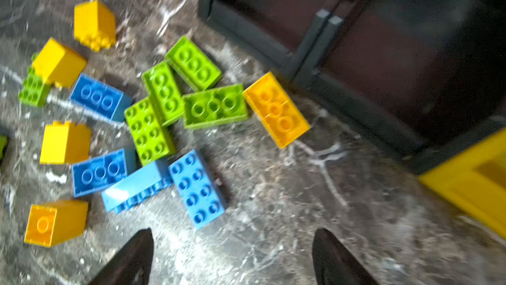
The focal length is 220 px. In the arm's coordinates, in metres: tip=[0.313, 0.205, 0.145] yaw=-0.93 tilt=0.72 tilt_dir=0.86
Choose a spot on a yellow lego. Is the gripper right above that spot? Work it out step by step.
Yellow lego: at (285, 123)
Spot straight below the gripper: (254, 199)
Gap right in the image: about 0.032 m
Gap up in the image: about 0.067 m
Image right, in the arm's axes = (cos(yaw), sin(yaw)) = (cos(-0.93), sin(-0.93)) = (0.598, -0.802)
Image up, in the arm's axes = (-sin(yaw), cos(yaw)) = (0.802, 0.598)
Move = gap right * image right + gap up * image up = 0.032 * (0.598, -0.802) + 0.067 * (0.802, 0.598) = (0.073, 0.014) m
Target = tip + move = (0.313, 0.205) + (0.073, 0.014) = (0.386, 0.219) m
Length of the move = sqrt(0.073^2 + 0.014^2) = 0.074 m
Lined up (within 0.02 m)? 0.074 >= 0.02, so no
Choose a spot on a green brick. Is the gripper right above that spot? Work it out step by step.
Green brick: at (186, 59)
Spot straight below the gripper: (254, 199)
Gap right in the image: about -0.070 m
Gap up in the image: about 0.140 m
Image right, in the arm's axes = (cos(yaw), sin(yaw)) = (cos(-0.93), sin(-0.93)) = (0.598, -0.802)
Image up, in the arm's axes = (-sin(yaw), cos(yaw)) = (0.802, 0.598)
Move = gap right * image right + gap up * image up = -0.070 * (0.598, -0.802) + 0.140 * (0.802, 0.598) = (0.070, 0.140) m
Target = tip + move = (0.313, 0.205) + (0.070, 0.140) = (0.383, 0.345) m
Length of the move = sqrt(0.070^2 + 0.140^2) = 0.157 m
Lined up (within 0.02 m)? 0.157 >= 0.02, so no
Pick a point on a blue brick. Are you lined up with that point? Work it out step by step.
Blue brick: at (202, 197)
Spot straight below the gripper: (254, 199)
Gap right in the image: about -0.048 m
Gap up in the image: about 0.004 m
Image right, in the arm's axes = (cos(yaw), sin(yaw)) = (cos(-0.93), sin(-0.93)) = (0.598, -0.802)
Image up, in the arm's axes = (-sin(yaw), cos(yaw)) = (0.802, 0.598)
Move = gap right * image right + gap up * image up = -0.048 * (0.598, -0.802) + 0.004 * (0.802, 0.598) = (-0.025, 0.041) m
Target = tip + move = (0.313, 0.205) + (-0.025, 0.041) = (0.288, 0.246) m
Length of the move = sqrt((-0.025)^2 + 0.041^2) = 0.048 m
Lined up (within 0.02 m)? 0.048 >= 0.02, so no
